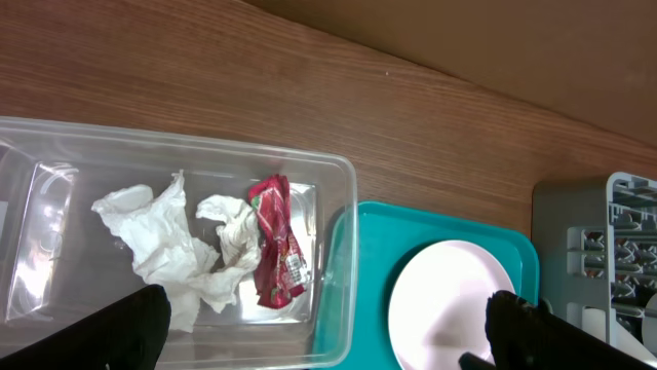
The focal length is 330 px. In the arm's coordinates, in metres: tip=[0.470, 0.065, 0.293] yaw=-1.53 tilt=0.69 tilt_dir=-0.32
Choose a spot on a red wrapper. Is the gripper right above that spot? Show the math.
Red wrapper: pixel (279, 275)
Spot straight below the gripper: (257, 261)
Gap right in the picture ≈ 0.023 m
Gap up in the picture ≈ -0.015 m
Picture right, in the arm's axes = (cos(yaw), sin(yaw)) = (cos(-1.53), sin(-1.53)) = (0.041, -0.999)
Picture up, in the arm's axes = (-sin(yaw), cos(yaw)) = (0.999, 0.041)
Move = gap right × picture right + gap up × picture up = 0.023 × (0.041, -0.999) + (-0.015) × (0.999, 0.041) = (-0.014, -0.024) m
Target = tip + move = (0.470, 0.065) + (-0.014, -0.024) = (0.456, 0.041) m
Length of the move = √((-0.014)² + (-0.024)²) = 0.028 m
Lined up (within 0.02 m)? 0.028 ≥ 0.02, so no
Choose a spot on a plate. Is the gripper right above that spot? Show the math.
Plate: pixel (450, 278)
Spot straight below the gripper: (257, 261)
Gap right in the picture ≈ 0.247 m
Gap up in the picture ≈ -0.023 m
Picture right, in the arm's axes = (cos(yaw), sin(yaw)) = (cos(-1.53), sin(-1.53)) = (0.041, -0.999)
Picture up, in the arm's axes = (-sin(yaw), cos(yaw)) = (0.999, 0.041)
Move = gap right × picture right + gap up × picture up = 0.247 × (0.041, -0.999) + (-0.023) × (0.999, 0.041) = (-0.013, -0.248) m
Target = tip + move = (0.470, 0.065) + (-0.013, -0.248) = (0.457, -0.183) m
Length of the move = √((-0.013)² + (-0.248)²) = 0.248 m
Lined up (within 0.02 m)? 0.248 ≥ 0.02, so no
